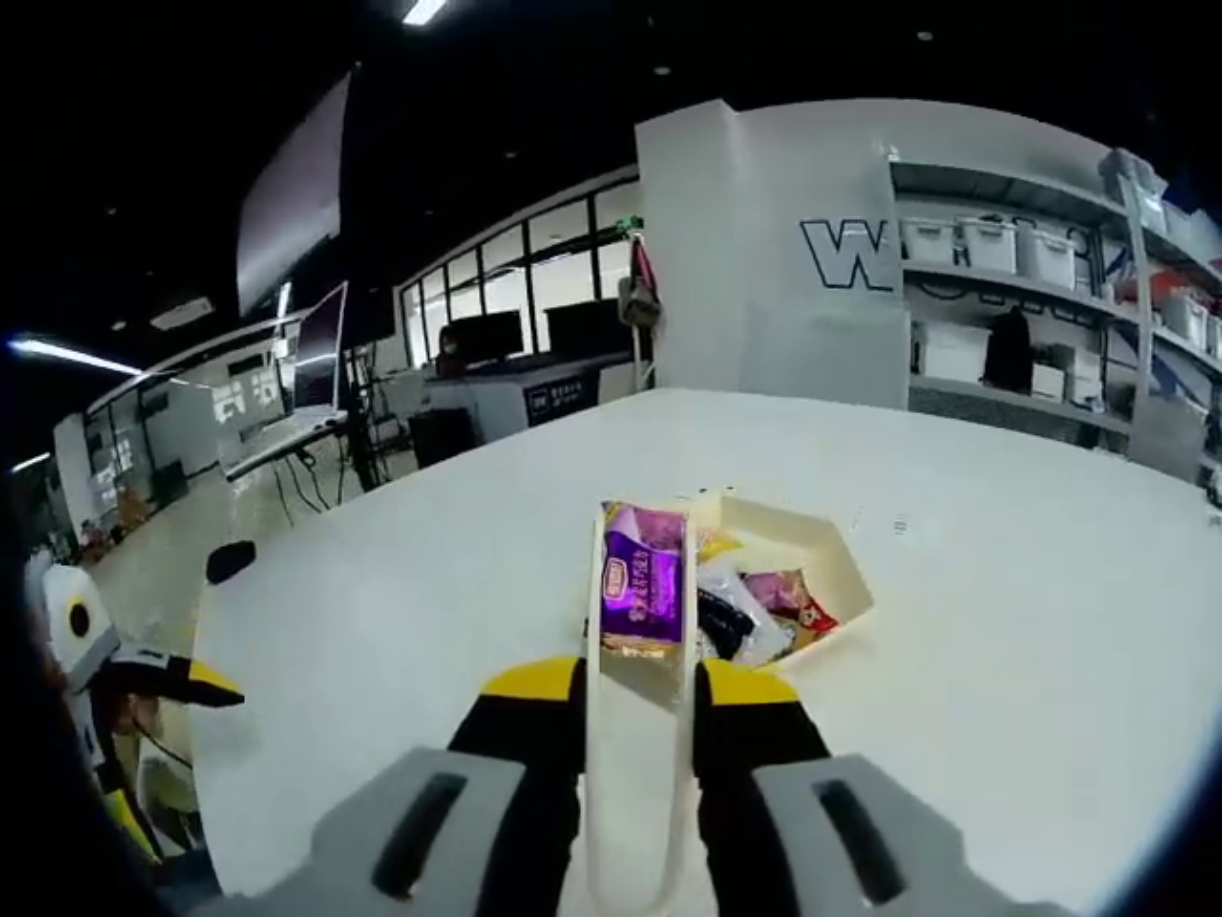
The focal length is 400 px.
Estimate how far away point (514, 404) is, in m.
2.151
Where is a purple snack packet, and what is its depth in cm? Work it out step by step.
Location: (642, 539)
Edges: (602, 578), (682, 579)
Span in pixels = √((682 − 602)² + (579 − 578)²) = 80 px
True span ≈ 2.8 cm
Depth = focal length × true span / span in pixels = 400 × 2.8 / 80 = 14.0 cm
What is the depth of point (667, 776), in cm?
15.9
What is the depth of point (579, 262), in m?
3.383
